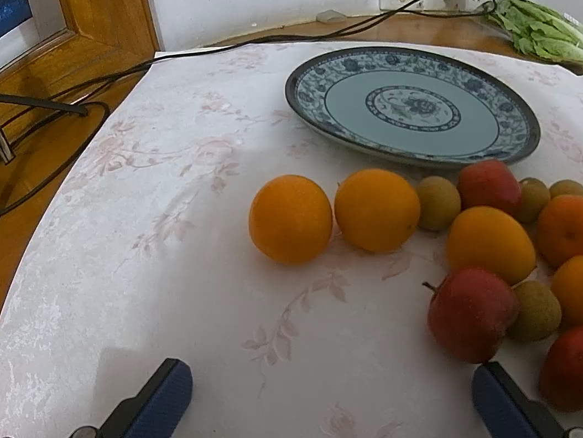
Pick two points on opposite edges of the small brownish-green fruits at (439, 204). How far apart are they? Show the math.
Actual size ≈ 2.5 cm
Opposite edges: (437, 176), (441, 231)
Size in the image = sqrt((441 - 437)^2 + (231 - 176)^2) = 55 px
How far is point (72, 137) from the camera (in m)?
0.238
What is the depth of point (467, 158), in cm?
17.3
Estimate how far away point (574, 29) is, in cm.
32.1
